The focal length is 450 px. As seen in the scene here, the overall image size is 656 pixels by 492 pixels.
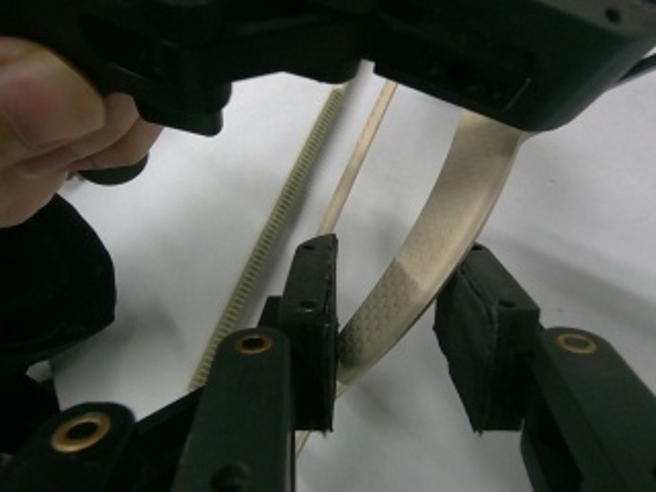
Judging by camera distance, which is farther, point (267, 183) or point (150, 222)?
point (150, 222)

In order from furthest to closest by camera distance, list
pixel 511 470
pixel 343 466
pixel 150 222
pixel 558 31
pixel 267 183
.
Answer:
pixel 150 222 > pixel 267 183 > pixel 343 466 > pixel 511 470 > pixel 558 31

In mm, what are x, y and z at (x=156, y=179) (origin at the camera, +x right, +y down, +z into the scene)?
(-107, -42, 285)

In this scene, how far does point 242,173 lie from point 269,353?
0.596ft

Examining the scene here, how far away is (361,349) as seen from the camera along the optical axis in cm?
8.4

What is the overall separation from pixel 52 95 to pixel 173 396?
0.140m

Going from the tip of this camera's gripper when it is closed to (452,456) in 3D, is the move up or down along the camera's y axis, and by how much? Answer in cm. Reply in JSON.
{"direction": "down", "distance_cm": 4.8}

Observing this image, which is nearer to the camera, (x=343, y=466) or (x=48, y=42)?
(x=48, y=42)

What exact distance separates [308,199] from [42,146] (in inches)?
5.11

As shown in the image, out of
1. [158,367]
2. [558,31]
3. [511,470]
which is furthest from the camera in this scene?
[158,367]

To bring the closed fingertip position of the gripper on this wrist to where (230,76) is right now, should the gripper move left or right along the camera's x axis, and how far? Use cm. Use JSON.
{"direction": "left", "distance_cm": 2.9}

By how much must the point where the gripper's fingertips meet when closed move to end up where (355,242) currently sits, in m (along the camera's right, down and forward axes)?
(-0.004, -0.008, 0.057)

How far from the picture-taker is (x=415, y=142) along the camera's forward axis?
181mm

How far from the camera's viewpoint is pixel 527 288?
0.125m

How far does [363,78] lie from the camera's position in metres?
0.225

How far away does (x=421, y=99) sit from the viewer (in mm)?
193

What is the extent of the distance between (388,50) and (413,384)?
3.71 inches

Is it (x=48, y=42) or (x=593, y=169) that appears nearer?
(x=48, y=42)

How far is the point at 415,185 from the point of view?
169 mm

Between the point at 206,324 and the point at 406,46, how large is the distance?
0.153m

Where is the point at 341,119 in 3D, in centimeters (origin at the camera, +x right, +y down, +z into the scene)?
(0.7, -6.1, 21.6)

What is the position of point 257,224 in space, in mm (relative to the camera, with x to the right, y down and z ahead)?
(-32, -10, 208)

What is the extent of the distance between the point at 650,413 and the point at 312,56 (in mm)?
65

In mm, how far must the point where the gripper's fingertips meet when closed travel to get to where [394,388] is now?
41

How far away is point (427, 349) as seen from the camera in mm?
132

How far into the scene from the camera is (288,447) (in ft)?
0.170

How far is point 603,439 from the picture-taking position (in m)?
0.049
